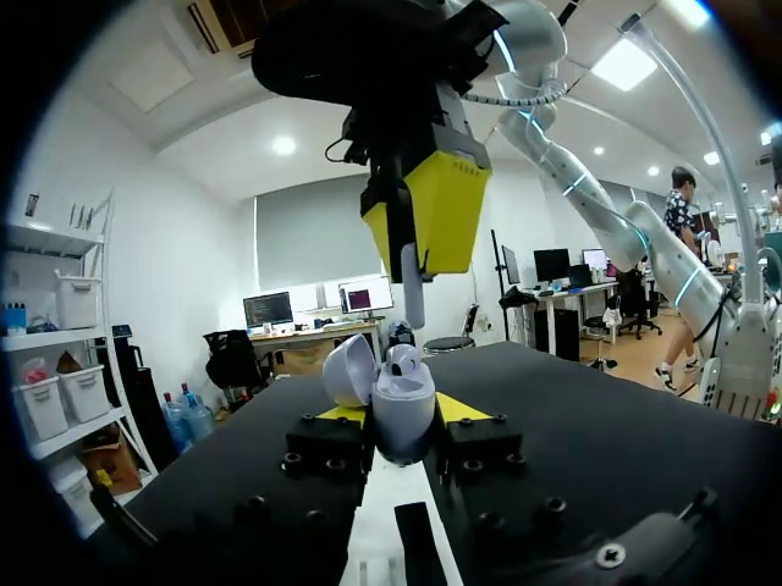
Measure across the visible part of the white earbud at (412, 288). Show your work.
Physical size ≈ 3.1 cm
Edge pixels: (408, 243), (416, 328)
Size in pixels = sqrt((416 - 408)^2 + (328 - 243)^2) = 85 px
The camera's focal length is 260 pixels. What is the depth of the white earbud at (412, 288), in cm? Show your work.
Depth = focal length * physical size / size in pixels = 260 * 3.1 / 85 = 9.5 cm
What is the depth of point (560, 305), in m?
2.75
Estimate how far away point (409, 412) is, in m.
0.08
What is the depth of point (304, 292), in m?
2.79
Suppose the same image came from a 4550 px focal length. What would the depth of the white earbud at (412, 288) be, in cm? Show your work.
Depth = focal length * physical size / size in pixels = 4550 * 3.1 / 85 = 165.9 cm
